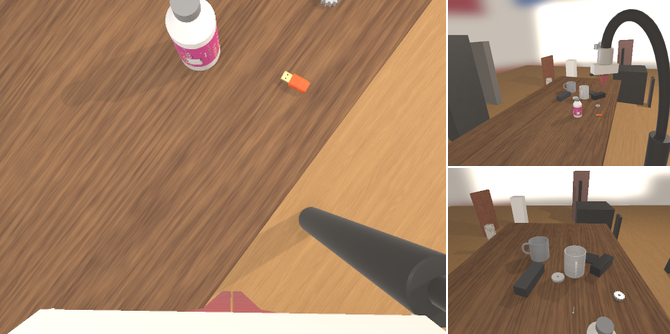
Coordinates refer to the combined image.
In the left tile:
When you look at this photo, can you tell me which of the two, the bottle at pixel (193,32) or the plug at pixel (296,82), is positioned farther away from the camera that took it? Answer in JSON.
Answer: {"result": "plug"}
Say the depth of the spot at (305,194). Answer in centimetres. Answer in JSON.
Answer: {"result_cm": 113.4}
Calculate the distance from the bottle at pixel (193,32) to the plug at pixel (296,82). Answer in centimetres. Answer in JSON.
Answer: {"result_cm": 15.4}
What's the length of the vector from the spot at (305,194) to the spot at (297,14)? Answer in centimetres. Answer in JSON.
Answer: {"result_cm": 78.6}
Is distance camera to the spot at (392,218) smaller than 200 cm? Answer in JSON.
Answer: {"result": true}
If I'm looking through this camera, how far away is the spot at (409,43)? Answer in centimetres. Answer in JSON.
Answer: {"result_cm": 113.7}
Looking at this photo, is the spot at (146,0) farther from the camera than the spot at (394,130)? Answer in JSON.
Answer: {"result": false}
